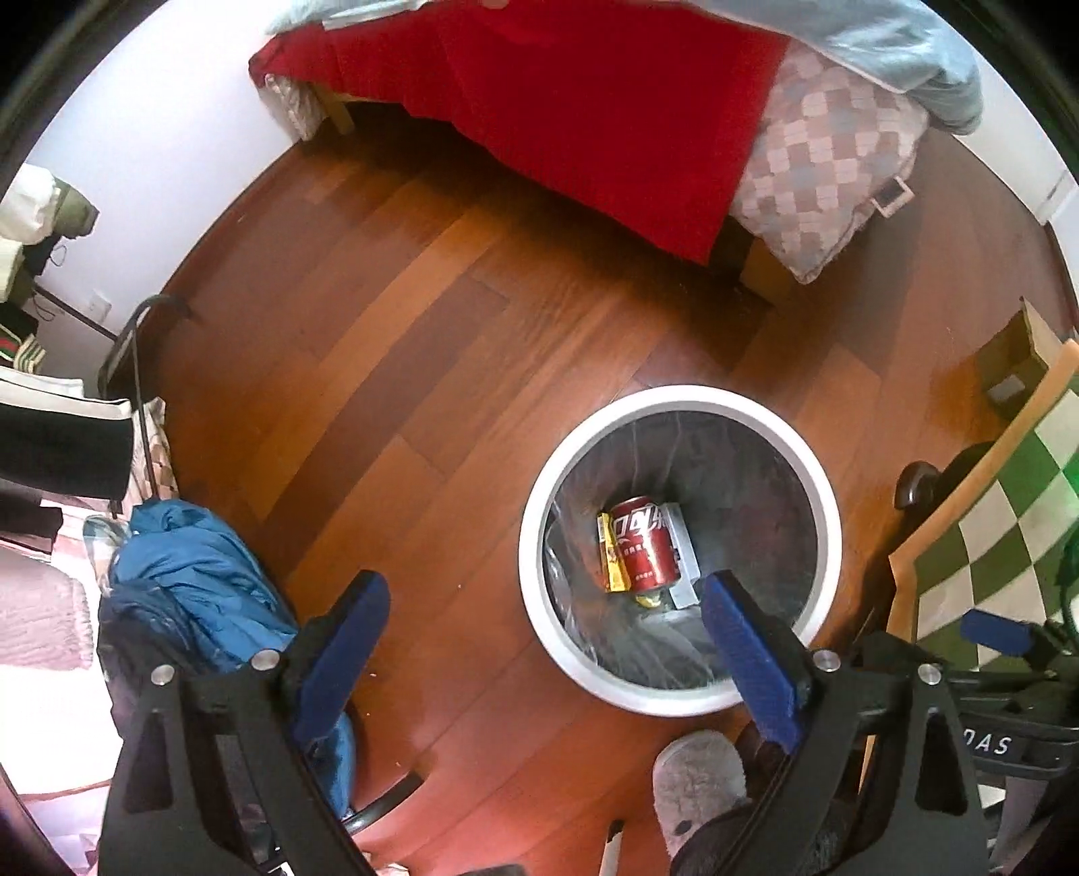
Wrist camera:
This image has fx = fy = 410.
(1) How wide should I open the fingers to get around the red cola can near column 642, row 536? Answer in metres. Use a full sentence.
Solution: The breadth of the red cola can near column 642, row 536 is about 0.060 m.
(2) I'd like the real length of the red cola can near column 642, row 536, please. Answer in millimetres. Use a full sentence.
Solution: The length of the red cola can near column 642, row 536 is about 103 mm.
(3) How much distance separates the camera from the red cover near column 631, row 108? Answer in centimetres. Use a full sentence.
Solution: The estimated depth of the red cover near column 631, row 108 from the camera is 35.7 cm.
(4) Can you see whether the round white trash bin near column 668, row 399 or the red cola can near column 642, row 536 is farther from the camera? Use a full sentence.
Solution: In this photo, of the round white trash bin near column 668, row 399 and the red cola can near column 642, row 536, the more distant one is the red cola can.
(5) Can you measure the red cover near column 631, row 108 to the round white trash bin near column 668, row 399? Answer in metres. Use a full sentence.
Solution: A string stretched from the red cover near column 631, row 108 to the round white trash bin near column 668, row 399 would measure 0.389 m.
